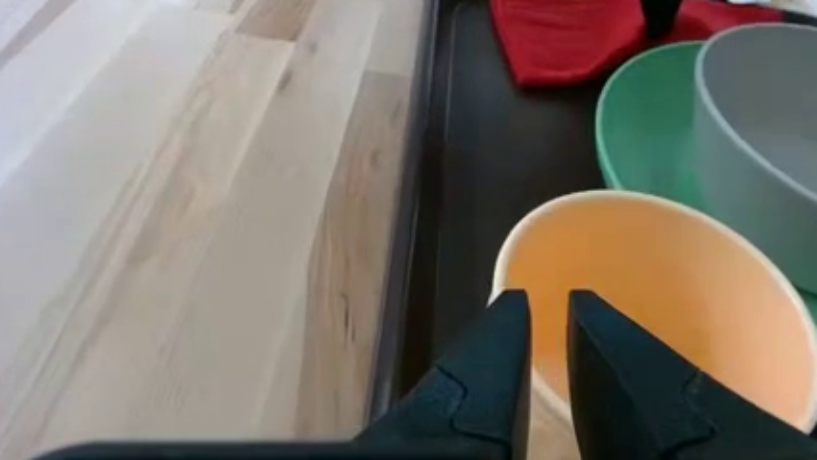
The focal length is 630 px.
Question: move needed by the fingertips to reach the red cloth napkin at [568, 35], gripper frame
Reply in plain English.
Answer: Getting the fingertips onto the red cloth napkin at [568, 35] requires moving 3.8 centimetres right, 2.5 centimetres up and 35.7 centimetres forward.

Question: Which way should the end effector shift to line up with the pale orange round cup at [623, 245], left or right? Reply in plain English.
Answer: Horizontally, the pale orange round cup at [623, 245] is offset from the gripper to the right.

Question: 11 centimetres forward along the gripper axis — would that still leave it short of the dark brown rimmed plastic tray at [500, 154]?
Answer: yes

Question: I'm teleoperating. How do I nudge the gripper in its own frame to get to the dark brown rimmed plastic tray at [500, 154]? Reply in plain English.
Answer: In the end effector's own frame, reaching the dark brown rimmed plastic tray at [500, 154] takes a move of 1.0 centimetres left, 3.0 centimetres down and 23.4 centimetres forward.

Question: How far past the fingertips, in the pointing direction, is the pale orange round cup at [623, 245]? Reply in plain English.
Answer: The forward offset of the pale orange round cup at [623, 245] from the gripper's fingertips along the approach axis is 8.1 centimetres.

